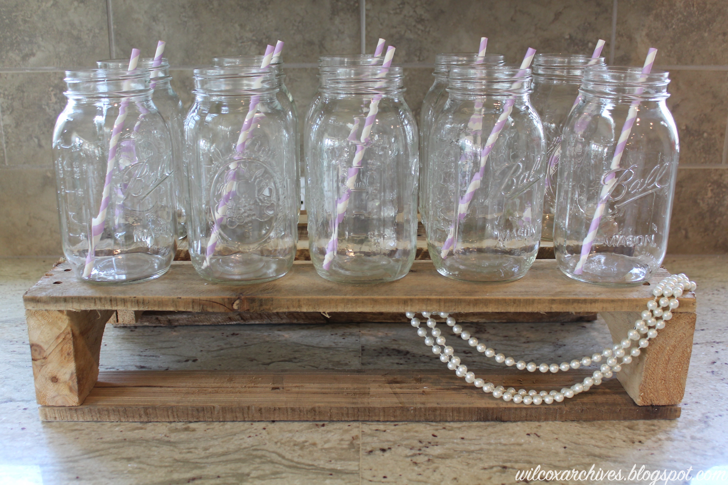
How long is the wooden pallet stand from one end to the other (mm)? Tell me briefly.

Around 521 mm, longest side.

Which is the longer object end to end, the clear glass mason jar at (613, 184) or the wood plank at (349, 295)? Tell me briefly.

The wood plank, I'd say.

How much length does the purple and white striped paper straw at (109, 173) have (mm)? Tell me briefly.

Best guess, 183 mm.

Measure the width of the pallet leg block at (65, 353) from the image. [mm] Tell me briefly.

The pallet leg block at (65, 353): about 54 mm.

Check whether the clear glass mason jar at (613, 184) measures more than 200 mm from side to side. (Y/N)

N

